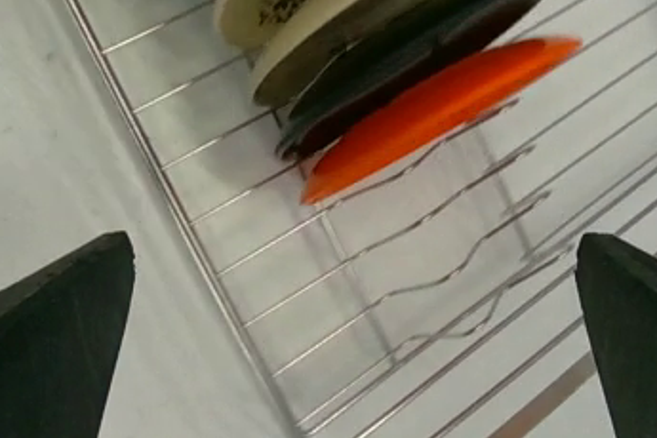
<question>On a centred gripper, which side is a bumper pad against the orange plate near [440, 115] least needed, left or right?</question>
<answer>Left.</answer>
<question>The orange plate near [440, 115] would end up on which side, left or right, if the picture were turned through 360°?</question>
<answer>Right.</answer>
